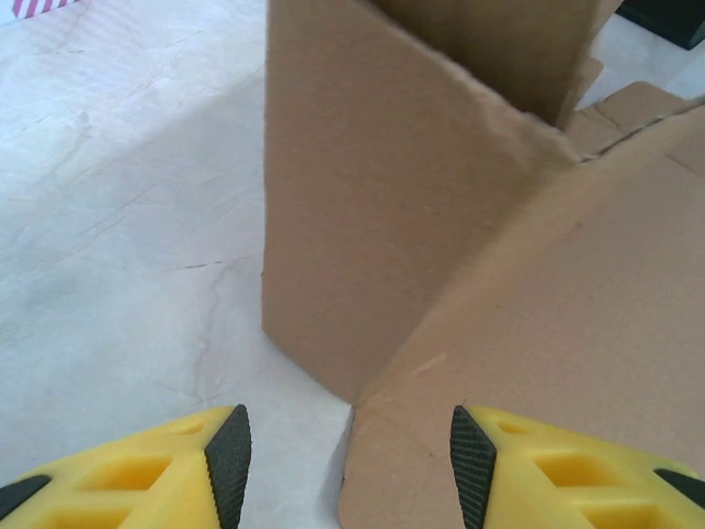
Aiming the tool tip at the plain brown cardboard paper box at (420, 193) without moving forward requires 0.014 metres to the right and 0.048 metres up.
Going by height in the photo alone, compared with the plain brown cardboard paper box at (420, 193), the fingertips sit lower.
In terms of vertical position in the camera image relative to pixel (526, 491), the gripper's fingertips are further up.
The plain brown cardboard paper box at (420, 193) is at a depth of 0.084 metres.
